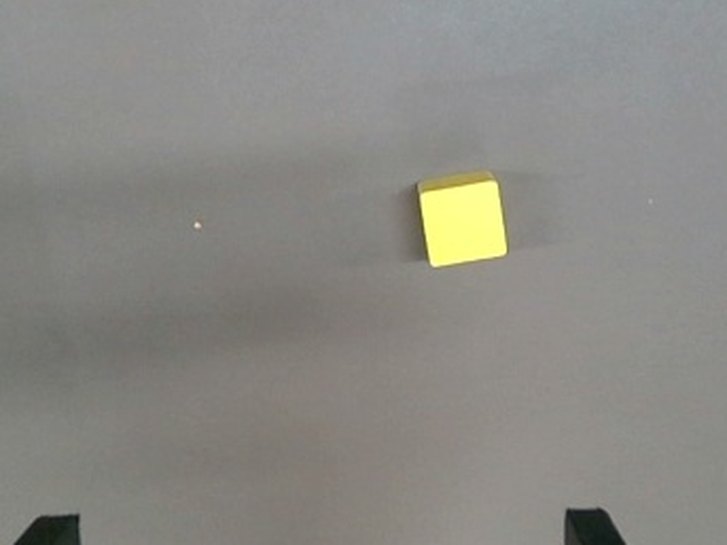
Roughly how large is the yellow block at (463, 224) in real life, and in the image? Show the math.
Physical size ≈ 5.4 cm
Endpoints: (457, 177), (469, 261)
Size in the image = √((469 − 457)² + (261 − 177)²) = 85 px
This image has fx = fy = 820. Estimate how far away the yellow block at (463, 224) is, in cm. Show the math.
Distance from the camera = focal length × physical size ÷ size in the image = 820 × 5.4 ÷ 85 = 52.1 cm
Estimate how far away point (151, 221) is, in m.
0.575
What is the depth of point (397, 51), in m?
0.544
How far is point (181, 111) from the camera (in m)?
0.557
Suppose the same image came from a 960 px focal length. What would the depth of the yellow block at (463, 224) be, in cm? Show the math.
Distance from the camera = focal length × physical size ÷ size in the image = 960 × 5.4 ÷ 85 = 61.0 cm
